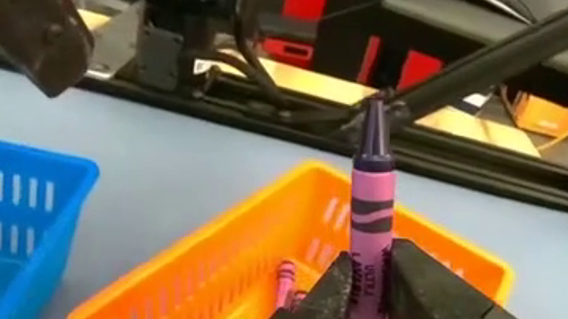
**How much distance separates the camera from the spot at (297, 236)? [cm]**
27.0 centimeters.

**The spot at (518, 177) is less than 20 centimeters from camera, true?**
Nope.

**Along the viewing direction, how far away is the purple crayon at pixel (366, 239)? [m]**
0.095 meters.

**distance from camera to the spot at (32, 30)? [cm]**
12.2 centimeters.

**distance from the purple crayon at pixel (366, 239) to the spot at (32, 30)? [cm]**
9.1 centimeters.

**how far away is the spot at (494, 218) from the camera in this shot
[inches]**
13.9 inches.

